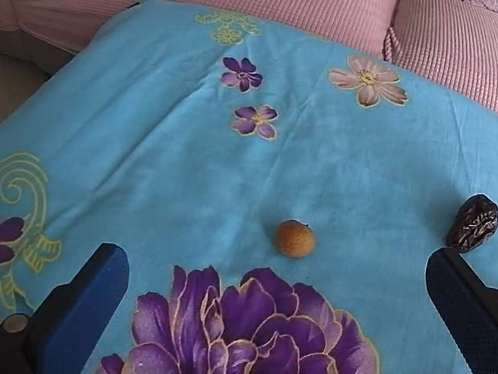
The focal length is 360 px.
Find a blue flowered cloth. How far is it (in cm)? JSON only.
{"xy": [210, 151], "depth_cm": 28.1}
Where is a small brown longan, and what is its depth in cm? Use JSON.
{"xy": [295, 240], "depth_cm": 22.7}
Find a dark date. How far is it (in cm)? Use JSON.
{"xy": [473, 222], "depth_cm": 25.1}
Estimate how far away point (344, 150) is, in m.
0.31
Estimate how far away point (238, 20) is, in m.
0.41
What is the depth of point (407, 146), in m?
0.32
